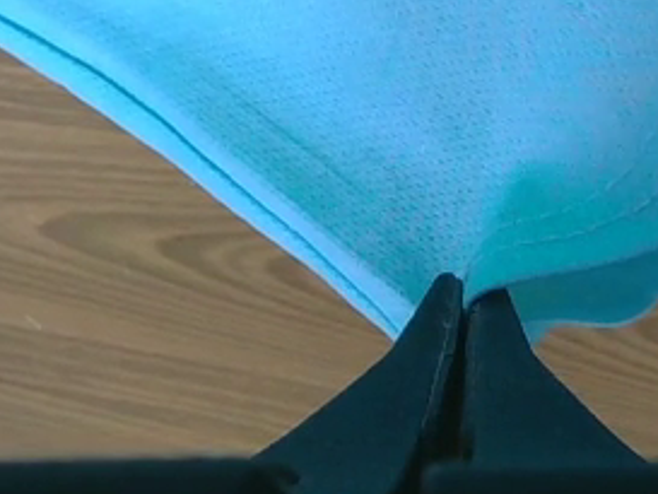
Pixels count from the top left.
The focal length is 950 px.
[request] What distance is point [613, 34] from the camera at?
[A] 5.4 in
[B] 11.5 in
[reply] A
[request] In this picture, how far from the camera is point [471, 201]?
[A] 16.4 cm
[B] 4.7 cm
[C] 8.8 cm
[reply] A
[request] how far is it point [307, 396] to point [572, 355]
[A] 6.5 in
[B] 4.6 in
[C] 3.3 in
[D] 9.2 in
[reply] C
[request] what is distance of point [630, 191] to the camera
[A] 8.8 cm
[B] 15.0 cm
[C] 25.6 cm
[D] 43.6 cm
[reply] B
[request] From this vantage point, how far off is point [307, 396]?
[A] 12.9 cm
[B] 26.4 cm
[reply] B
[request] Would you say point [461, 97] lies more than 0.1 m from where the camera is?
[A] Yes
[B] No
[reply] A
